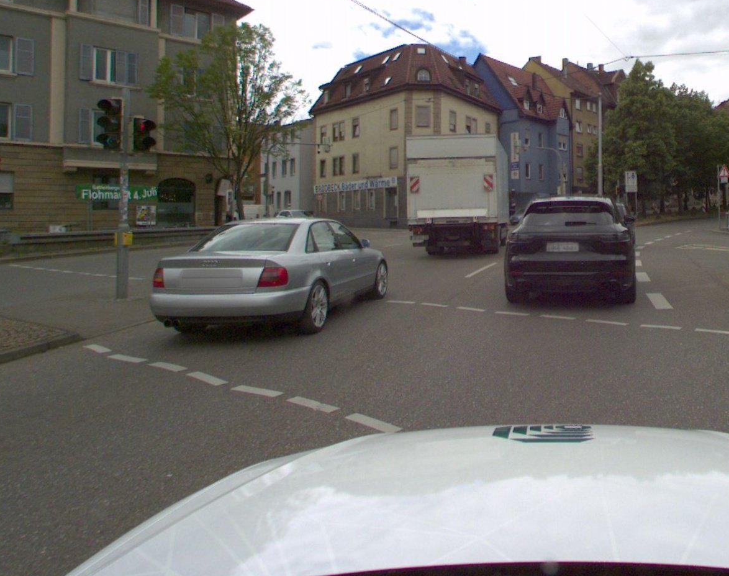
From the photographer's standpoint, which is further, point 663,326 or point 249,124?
point 249,124

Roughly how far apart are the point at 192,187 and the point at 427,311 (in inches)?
1468

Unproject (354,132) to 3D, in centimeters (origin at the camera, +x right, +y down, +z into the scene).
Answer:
(-62, -1379, 5531)

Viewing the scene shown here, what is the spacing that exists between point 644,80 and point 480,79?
624 inches

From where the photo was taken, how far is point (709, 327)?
6.44 metres

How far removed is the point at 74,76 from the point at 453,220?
25.7m

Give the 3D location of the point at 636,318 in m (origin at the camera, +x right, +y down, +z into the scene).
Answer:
(3.50, 0.46, 7.35)

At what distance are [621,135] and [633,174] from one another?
344 cm

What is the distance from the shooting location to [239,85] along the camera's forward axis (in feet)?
103

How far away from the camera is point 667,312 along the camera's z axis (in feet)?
24.4

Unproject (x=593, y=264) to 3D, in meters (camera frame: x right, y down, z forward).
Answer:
(3.05, -0.26, 7.69)

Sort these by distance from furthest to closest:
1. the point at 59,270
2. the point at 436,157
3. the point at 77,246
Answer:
the point at 77,246 → the point at 59,270 → the point at 436,157

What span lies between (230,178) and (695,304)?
28117 millimetres

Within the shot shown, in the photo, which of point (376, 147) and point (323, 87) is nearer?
point (376, 147)

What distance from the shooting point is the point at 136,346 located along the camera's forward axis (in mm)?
7594

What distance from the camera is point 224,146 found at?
39036 millimetres

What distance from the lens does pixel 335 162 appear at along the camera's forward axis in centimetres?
5851

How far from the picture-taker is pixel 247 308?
6768 mm

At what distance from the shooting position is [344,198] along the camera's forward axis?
59.6 meters

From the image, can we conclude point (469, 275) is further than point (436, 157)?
No

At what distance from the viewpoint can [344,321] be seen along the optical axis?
8.36 metres

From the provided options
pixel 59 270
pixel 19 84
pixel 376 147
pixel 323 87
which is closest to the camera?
pixel 59 270

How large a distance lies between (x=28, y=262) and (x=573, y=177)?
54041mm
